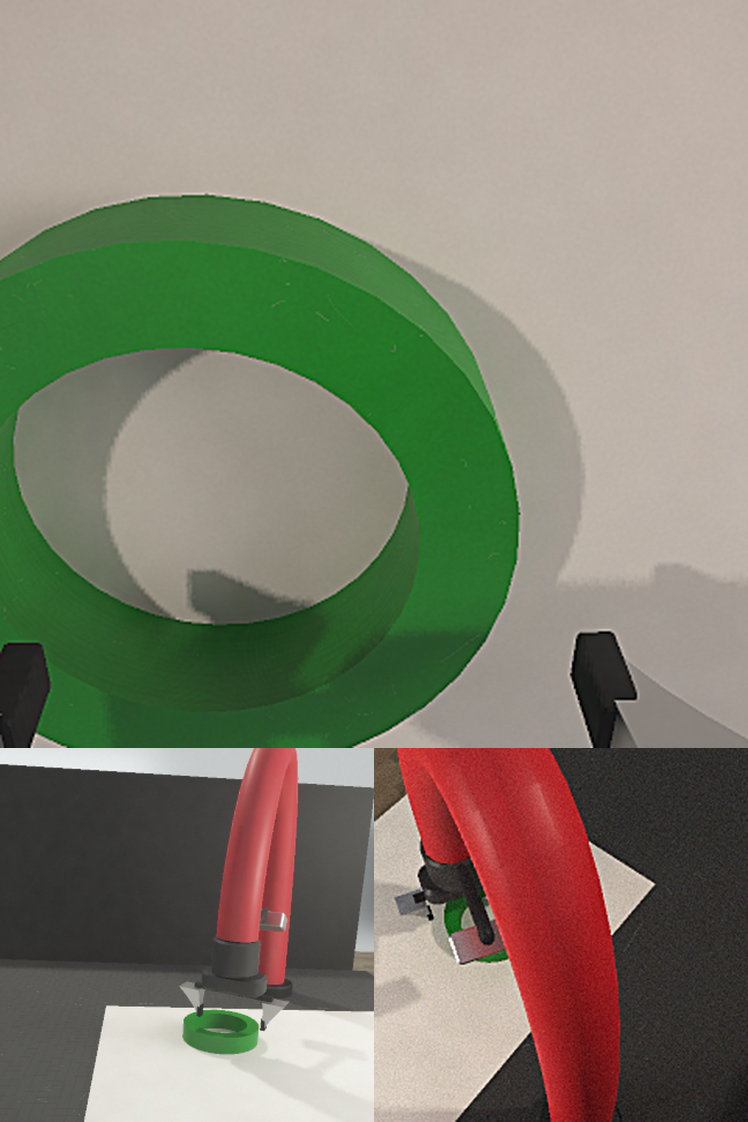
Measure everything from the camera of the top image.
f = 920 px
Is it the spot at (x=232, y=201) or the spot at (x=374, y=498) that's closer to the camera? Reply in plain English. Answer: In the depth comparison of the spot at (x=232, y=201) and the spot at (x=374, y=498), the closer one is the spot at (x=232, y=201).
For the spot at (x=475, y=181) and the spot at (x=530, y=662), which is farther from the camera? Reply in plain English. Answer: Of the spot at (x=475, y=181) and the spot at (x=530, y=662), the more remote from the camera is the spot at (x=530, y=662).
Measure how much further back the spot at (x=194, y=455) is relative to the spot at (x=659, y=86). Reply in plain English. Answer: Subtracting the depth of the spot at (x=659, y=86) from that of the spot at (x=194, y=455) gives 27 millimetres.
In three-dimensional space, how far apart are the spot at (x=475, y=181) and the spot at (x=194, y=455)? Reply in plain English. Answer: Measured point to point, the spot at (x=475, y=181) and the spot at (x=194, y=455) are 73 millimetres apart.
